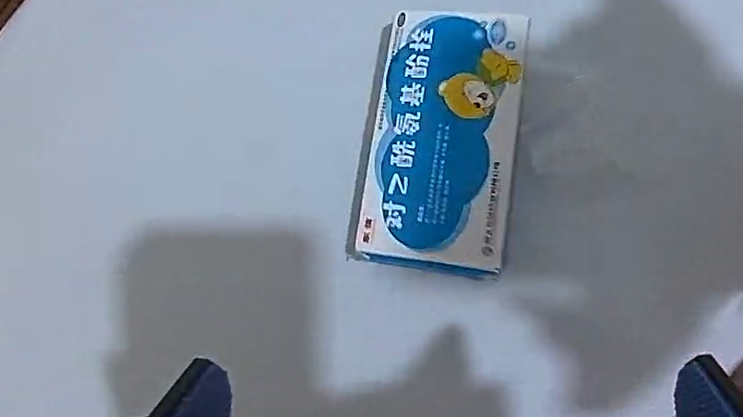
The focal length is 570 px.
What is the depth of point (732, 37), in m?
0.240
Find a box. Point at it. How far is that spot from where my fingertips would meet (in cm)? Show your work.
Where the fingertips would meet: at (450, 351), depth ≈ 13.1 cm
Box: at (443, 129), depth ≈ 23.0 cm
Forward = object depth − fingertip depth = 23.0 − 13.1 = 9.9 cm
Right of the fingertips ≈ -0.3 cm
Down from the fingertips ≈ -6.4 cm
Distance = √(forward² + right² + down²) = √(9.9² + (-0.3)² + (-6.4)²) = 11.8 cm
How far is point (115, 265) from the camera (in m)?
0.265
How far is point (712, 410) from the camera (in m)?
0.092
